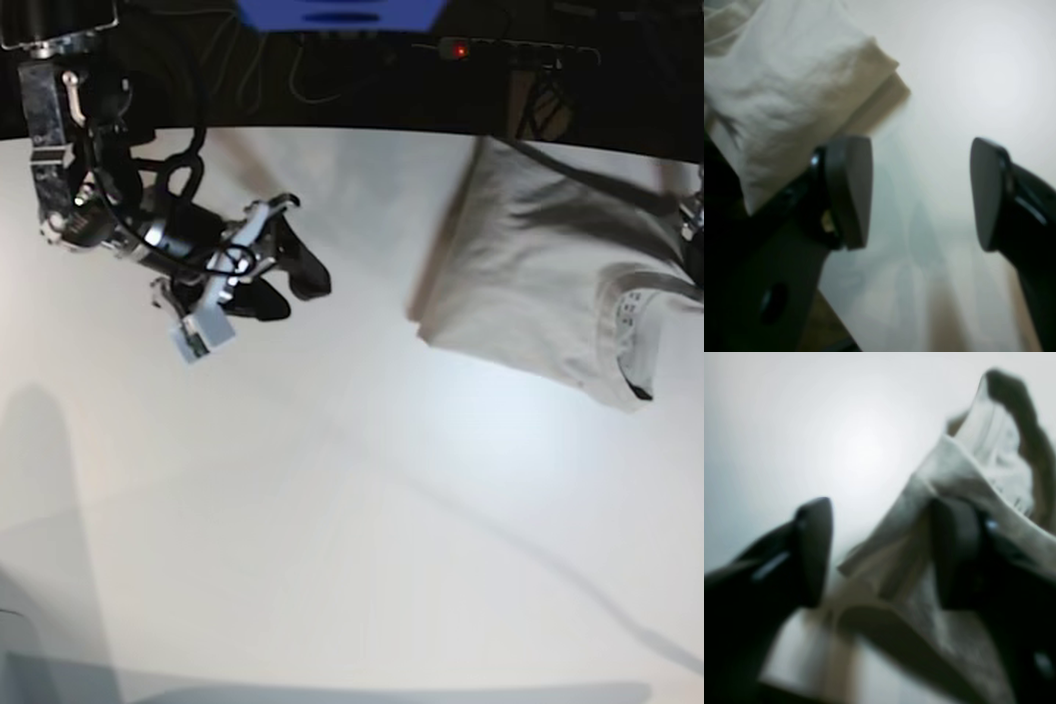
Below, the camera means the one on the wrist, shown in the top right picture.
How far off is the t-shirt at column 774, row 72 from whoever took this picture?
about 25.5 centimetres
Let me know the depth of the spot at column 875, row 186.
about 21.9 centimetres
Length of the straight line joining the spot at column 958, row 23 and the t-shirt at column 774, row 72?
about 16.6 centimetres
